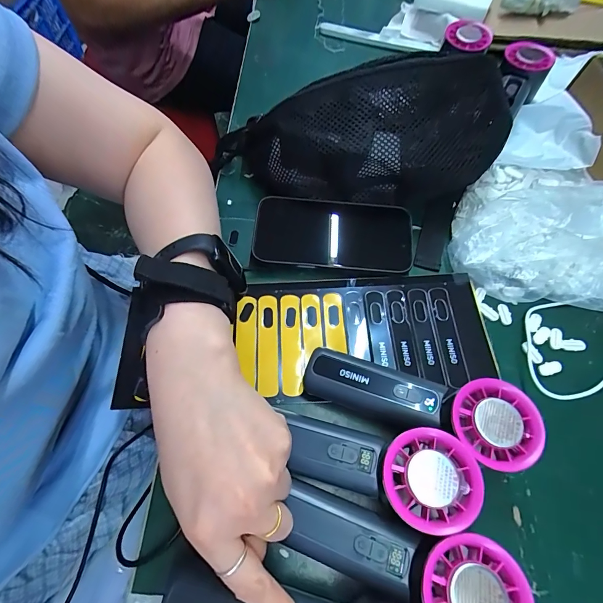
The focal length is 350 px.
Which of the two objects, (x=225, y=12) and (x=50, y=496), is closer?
(x=50, y=496)

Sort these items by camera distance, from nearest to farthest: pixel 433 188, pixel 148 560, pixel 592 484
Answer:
pixel 148 560
pixel 592 484
pixel 433 188

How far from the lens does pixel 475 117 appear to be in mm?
366

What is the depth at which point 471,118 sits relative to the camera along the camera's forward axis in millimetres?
363

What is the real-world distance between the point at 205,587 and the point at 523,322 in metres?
0.32

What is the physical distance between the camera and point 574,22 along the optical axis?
0.56m

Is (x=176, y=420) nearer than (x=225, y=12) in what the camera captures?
Yes

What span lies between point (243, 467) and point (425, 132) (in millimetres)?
361

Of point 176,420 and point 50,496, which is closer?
point 176,420

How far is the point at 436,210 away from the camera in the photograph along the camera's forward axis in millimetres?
377

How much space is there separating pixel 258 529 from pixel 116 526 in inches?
8.41

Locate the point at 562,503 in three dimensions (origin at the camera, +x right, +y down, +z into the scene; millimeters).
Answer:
(190, 148, 257)

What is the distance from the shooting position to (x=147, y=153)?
0.26m

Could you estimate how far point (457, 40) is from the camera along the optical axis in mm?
456

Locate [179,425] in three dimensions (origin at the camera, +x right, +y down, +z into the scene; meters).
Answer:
(-0.064, 0.065, 0.183)

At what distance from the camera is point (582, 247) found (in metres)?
0.30

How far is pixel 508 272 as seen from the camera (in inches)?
12.70

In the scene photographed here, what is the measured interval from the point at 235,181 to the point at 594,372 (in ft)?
1.28

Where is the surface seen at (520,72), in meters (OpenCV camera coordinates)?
(0.267, -0.279, 0.432)

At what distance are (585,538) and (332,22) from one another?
0.67 meters

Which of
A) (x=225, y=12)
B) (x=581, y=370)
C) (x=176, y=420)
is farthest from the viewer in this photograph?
(x=225, y=12)

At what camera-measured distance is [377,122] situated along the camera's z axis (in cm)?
30.7

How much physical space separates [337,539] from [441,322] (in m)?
0.19
